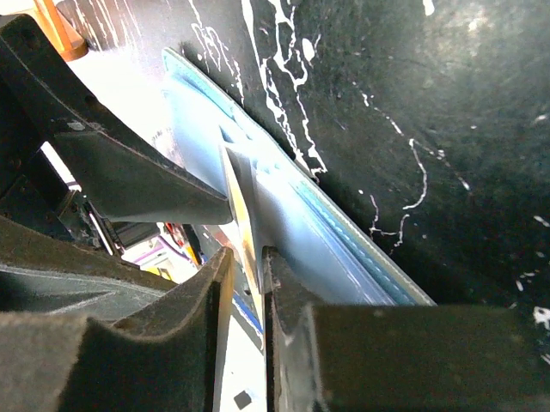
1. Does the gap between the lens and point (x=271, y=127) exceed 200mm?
no
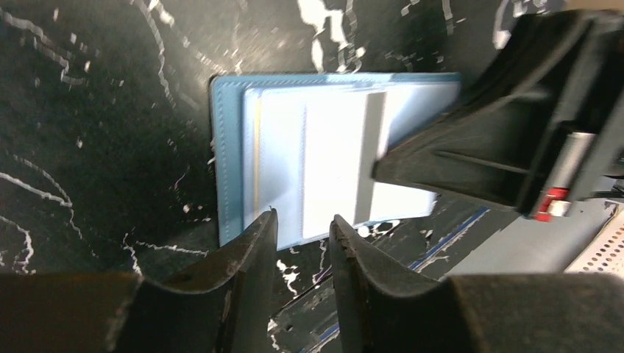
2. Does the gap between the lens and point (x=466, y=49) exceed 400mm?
no
